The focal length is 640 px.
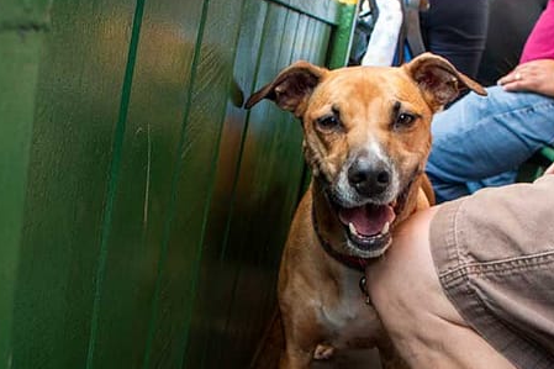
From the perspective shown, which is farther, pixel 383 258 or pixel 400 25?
pixel 400 25

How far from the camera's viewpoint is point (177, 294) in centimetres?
121

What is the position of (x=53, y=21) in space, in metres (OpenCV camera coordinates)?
(-0.20, -0.14, 0.58)

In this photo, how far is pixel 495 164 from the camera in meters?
2.49

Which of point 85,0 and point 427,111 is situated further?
point 427,111

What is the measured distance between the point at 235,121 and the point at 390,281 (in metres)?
0.50

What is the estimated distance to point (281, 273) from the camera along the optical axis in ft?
6.27

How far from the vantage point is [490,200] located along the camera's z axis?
3.75 ft

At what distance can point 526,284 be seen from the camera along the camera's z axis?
1.03m

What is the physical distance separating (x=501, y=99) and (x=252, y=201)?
1.15 m

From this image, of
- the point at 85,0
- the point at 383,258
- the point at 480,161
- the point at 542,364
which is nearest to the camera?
the point at 85,0

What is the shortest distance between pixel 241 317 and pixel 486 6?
2.06 m

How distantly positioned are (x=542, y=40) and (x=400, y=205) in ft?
4.01

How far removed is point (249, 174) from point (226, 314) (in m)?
0.39

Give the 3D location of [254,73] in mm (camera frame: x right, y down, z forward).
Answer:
(-53, -271, 1568)

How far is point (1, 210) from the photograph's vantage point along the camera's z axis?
42 centimetres

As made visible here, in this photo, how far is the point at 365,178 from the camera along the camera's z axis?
60.3 inches

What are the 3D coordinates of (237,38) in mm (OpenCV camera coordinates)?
(-79, -293, 1295)

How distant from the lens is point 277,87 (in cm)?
172

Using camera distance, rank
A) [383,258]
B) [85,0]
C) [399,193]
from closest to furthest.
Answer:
[85,0] < [383,258] < [399,193]

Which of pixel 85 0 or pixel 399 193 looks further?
pixel 399 193

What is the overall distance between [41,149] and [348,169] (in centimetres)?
105

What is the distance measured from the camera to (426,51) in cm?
304
